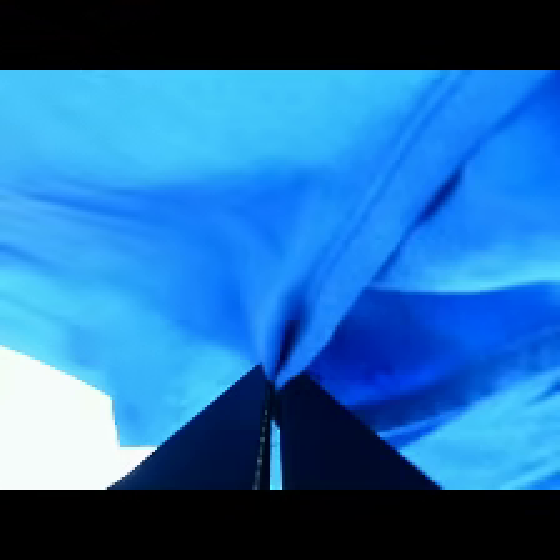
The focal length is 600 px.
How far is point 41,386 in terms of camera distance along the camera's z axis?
0.208 m

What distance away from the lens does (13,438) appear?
8.30 inches

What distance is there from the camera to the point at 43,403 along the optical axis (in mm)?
211

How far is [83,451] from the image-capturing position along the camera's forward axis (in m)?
0.221

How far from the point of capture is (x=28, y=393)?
0.681 ft

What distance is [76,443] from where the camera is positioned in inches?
8.65
